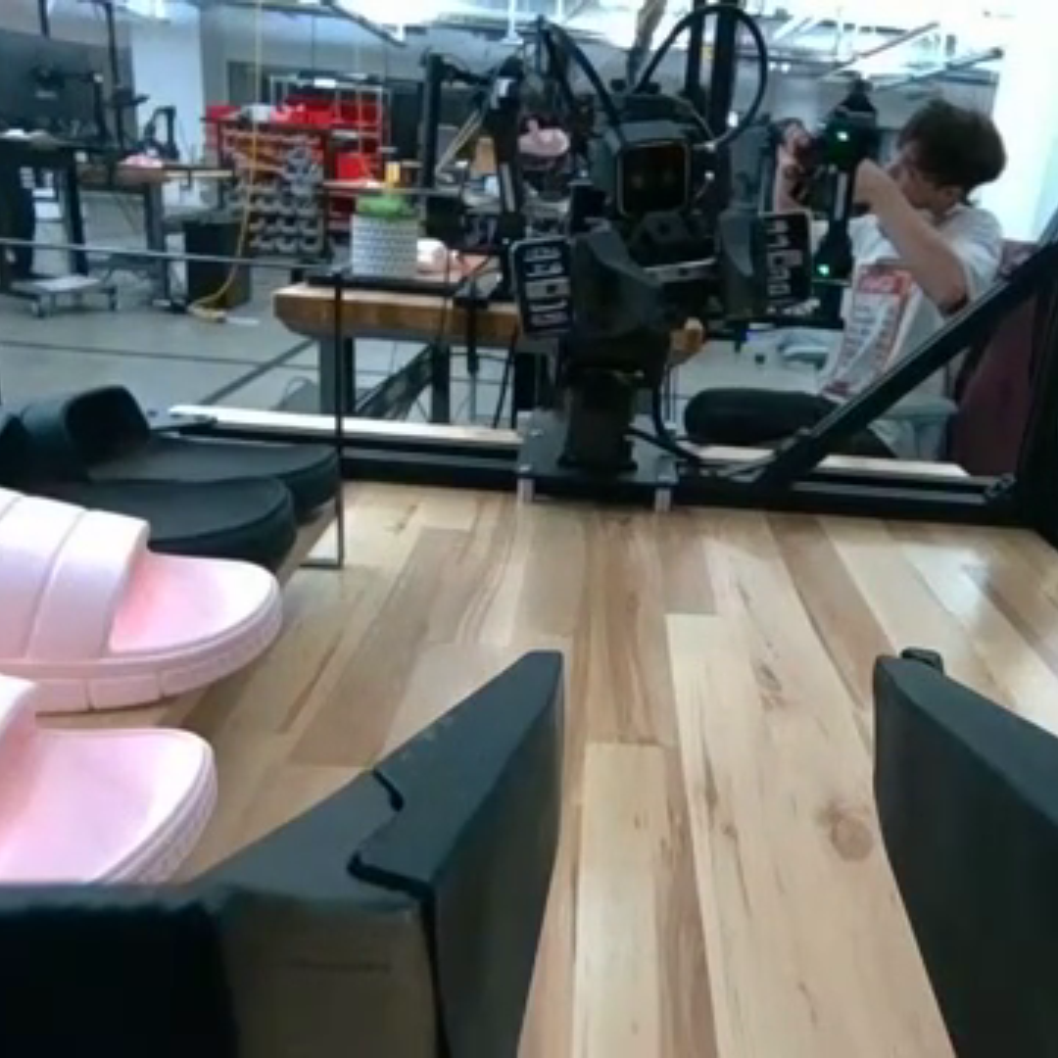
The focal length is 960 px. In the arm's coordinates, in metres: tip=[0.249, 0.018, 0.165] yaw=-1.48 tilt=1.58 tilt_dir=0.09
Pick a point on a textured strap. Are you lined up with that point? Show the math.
Textured strap: pixel (4, 583)
Spot straight below the gripper: below the image
Offset right in the image ≈ -0.229 m
Offset up in the image ≈ 0.210 m
Image right, in the arm's axes = (cos(yaw), sin(yaw)) = (cos(-1.48), sin(-1.48)) = (0.091, -0.996)
Image up, in the arm's axes = (-sin(yaw), cos(yaw)) = (0.996, 0.091)
Move = offset right · image right + offset up · image up = -0.229 · (0.091, -0.996) + 0.210 · (0.996, 0.091) = (0.188, 0.247) m
Target = tip + move = (0.249, 0.018) + (0.188, 0.247) = (0.437, 0.265) m
Distance to move = √(0.188² + 0.247²) = 0.310 m
Lined up (within 0.02 m)? 0.310 ≥ 0.02, so no
